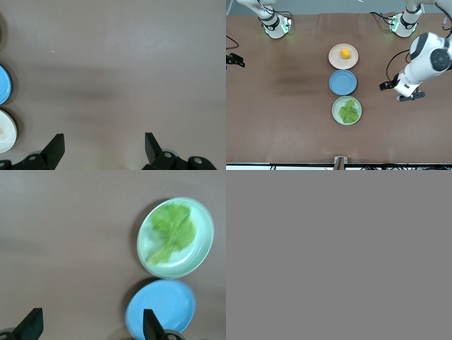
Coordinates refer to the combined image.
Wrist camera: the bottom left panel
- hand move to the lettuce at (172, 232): right by 181 mm, up by 93 mm and forward by 270 mm
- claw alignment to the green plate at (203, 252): right by 271 mm and up by 41 mm
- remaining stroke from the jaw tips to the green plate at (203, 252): 285 mm
